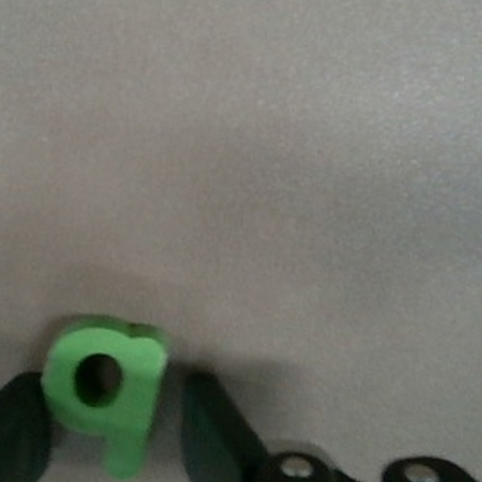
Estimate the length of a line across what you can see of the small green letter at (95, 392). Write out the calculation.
True size ~ 2.4 cm
Edge pixels: (41, 380), (155, 406)
Size in the image = sqrt((155 - 41)**2 + (406 - 380)**2) = 117 px
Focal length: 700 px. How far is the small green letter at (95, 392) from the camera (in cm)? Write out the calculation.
Distance = focal length * true size / size in the image = 700 * 2.4 / 117 = 14.4 cm
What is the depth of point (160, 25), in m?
0.141
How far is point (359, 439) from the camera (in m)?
0.152
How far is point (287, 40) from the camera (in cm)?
14.1
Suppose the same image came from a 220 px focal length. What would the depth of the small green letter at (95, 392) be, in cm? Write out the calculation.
Distance = focal length * true size / size in the image = 220 * 2.4 / 117 = 4.5 cm
